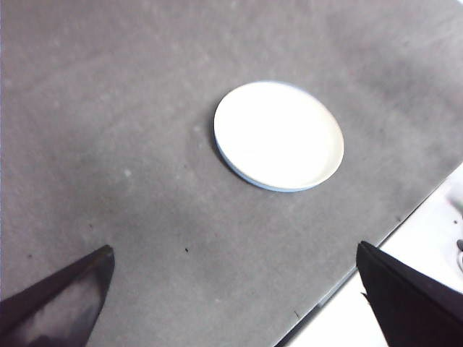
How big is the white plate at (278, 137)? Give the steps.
True size ≈ 20.5 cm
Opposite edges: (215, 136), (342, 136)
Apparent size = 342 - 215 = 127 px
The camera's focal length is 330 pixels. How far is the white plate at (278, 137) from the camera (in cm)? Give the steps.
Distance = focal length · true size / apparent size = 330 · 20.5 / 127 = 53.3 cm
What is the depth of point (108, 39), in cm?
56.3
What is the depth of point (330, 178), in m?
0.511
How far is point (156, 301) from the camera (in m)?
0.387
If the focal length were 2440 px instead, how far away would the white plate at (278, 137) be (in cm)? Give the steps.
Distance = focal length · true size / apparent size = 2440 · 20.5 / 127 = 393.9 cm
